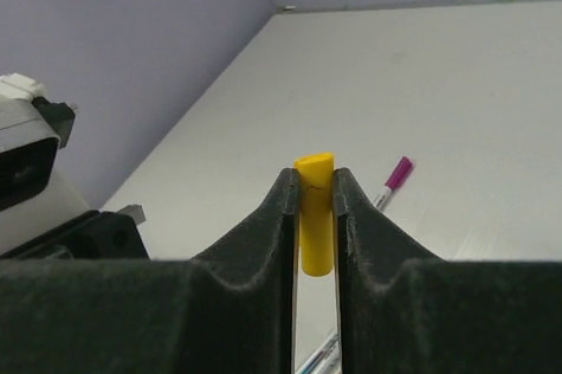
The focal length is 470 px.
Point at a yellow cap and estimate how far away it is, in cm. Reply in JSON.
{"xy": [316, 167], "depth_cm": 14.4}
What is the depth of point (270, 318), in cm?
6.7
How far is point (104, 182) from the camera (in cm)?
80.2
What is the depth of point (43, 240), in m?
0.185
